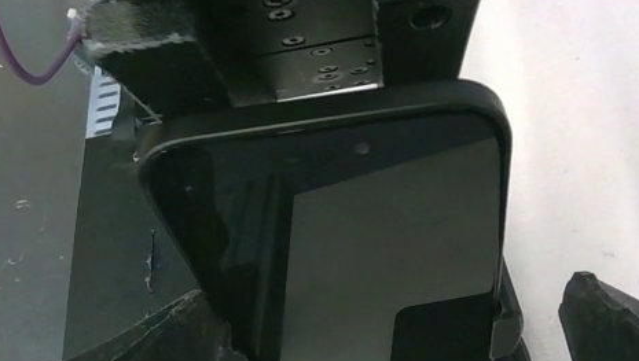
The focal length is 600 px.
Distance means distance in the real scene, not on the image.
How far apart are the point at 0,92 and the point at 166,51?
49.9 centimetres

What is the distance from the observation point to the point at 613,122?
0.374 metres

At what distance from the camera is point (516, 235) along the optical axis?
1.194 feet

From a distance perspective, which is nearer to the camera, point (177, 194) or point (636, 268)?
point (177, 194)

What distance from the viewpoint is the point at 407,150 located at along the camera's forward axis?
0.111 m

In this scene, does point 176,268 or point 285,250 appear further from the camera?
point 176,268

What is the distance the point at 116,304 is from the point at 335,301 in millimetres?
332

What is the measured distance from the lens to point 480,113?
108mm

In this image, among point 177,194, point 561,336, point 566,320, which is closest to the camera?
point 177,194

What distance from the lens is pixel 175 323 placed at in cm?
11.7

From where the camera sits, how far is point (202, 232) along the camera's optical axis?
0.409 ft

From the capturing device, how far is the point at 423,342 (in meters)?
0.150

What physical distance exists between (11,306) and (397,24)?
1.426 ft

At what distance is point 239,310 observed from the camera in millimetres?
143

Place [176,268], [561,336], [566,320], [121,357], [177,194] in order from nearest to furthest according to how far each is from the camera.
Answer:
[121,357], [177,194], [566,320], [561,336], [176,268]

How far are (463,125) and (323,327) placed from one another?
0.215ft

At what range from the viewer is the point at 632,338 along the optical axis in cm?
10.6

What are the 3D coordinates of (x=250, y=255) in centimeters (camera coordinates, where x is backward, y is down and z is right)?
(-12.9, 1.6, -1.4)

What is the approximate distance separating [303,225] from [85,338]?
35.9 cm

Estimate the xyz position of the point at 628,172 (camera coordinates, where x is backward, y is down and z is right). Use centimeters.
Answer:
(-35.8, -0.6, 19.7)

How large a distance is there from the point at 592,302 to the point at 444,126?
0.182 feet

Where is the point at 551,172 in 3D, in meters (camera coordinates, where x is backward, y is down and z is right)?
(-0.373, -0.006, 0.152)
